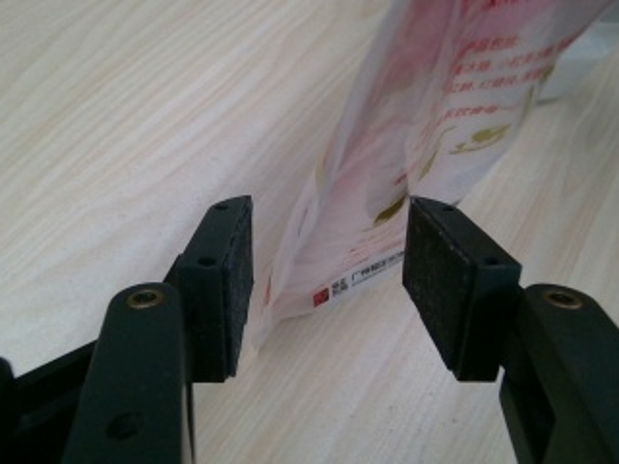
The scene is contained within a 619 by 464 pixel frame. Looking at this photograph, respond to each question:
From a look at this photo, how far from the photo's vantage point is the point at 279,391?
18.5cm

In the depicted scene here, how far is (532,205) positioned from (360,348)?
0.464 feet

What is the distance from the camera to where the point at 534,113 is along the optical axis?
28.9cm

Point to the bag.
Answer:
(434, 124)

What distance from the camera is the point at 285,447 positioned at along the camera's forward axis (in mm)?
176

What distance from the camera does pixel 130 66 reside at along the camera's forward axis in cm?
24.8

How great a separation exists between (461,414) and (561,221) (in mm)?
134

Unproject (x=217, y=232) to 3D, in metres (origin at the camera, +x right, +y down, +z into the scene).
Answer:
(-0.020, 0.000, 0.092)

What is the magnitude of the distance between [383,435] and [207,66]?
0.742ft

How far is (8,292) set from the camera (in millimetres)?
184

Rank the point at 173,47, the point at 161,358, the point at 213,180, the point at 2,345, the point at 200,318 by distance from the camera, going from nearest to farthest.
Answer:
1. the point at 161,358
2. the point at 200,318
3. the point at 2,345
4. the point at 213,180
5. the point at 173,47

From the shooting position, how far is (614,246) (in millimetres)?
250

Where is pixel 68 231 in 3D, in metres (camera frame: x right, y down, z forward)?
(-0.116, 0.000, 0.200)

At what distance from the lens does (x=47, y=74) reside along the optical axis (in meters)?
0.24

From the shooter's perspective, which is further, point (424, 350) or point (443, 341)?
point (424, 350)

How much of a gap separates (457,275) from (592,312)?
0.02 meters

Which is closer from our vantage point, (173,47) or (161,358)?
(161,358)

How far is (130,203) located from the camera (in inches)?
8.32
